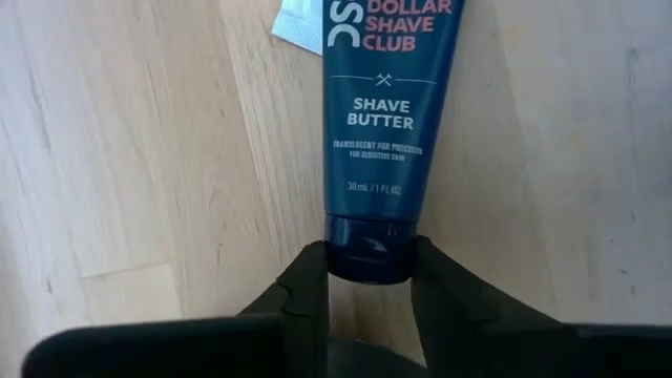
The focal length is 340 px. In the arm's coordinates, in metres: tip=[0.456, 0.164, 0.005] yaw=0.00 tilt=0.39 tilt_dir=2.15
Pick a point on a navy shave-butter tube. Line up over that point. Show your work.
Navy shave-butter tube: at (385, 125)
Going straight down, the gripper lands at: (370, 251)
Gap right in the image ~ 0.007 m
Gap up in the image ~ 0.037 m
Image right, in the arm's axes = (cos(yaw), sin(yaw)) = (cos(0.00), sin(0.00)) = (1.000, 0.000)
Image up, in the arm's axes = (-sin(yaw), cos(yaw)) = (0.000, 1.000)
Move = gap right * image right + gap up * image up = 0.007 * (1.000, 0.000) + 0.037 * (0.000, 1.000) = (0.007, 0.037) m
Goal = tip + move = (0.456, 0.164) + (0.007, 0.037) = (0.463, 0.201) m
Distance to move = sqrt(0.007**2 + 0.037**2) = 0.038 m
Already lined up (within 0.02 m)? 0.038 >= 0.02, so no
